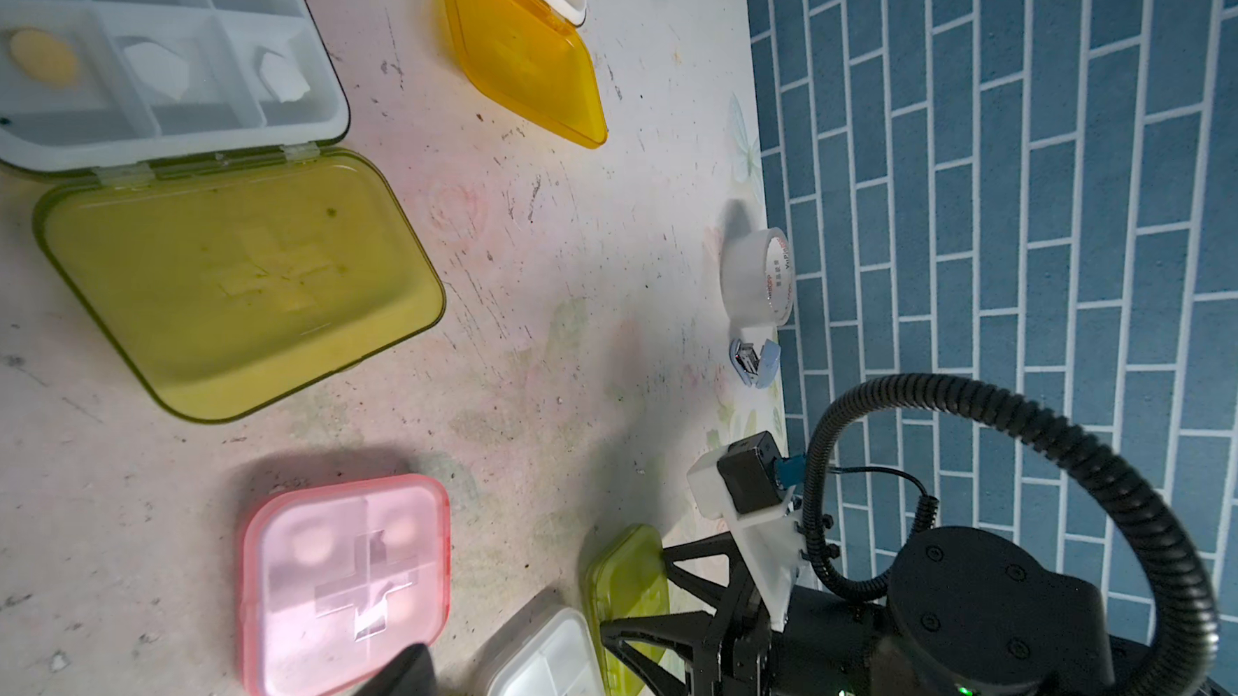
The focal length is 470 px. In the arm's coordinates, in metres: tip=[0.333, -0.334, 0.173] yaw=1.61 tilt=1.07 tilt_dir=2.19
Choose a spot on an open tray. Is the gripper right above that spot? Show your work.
Open tray: pixel (165, 38)
Going straight down, the gripper lands at: (334, 537)
Offset right in the picture ≈ -0.046 m
Offset up in the picture ≈ 0.146 m
Picture right, in the arm's axes = (cos(yaw), sin(yaw)) = (cos(1.61), sin(1.61)) = (-0.039, 0.999)
Picture up, in the arm's axes = (-sin(yaw), cos(yaw)) = (-0.999, -0.039)
Move = offset right × picture right + offset up × picture up = -0.046 × (-0.039, 0.999) + 0.146 × (-0.999, -0.039) = (-0.144, -0.052) m
New position = tip + move = (0.333, -0.334) + (-0.144, -0.052) = (0.189, -0.386) m
Length of the move = √((-0.144)² + (-0.052)²) = 0.153 m
Lined up (within 0.02 m)? 0.153 ≥ 0.02, so no
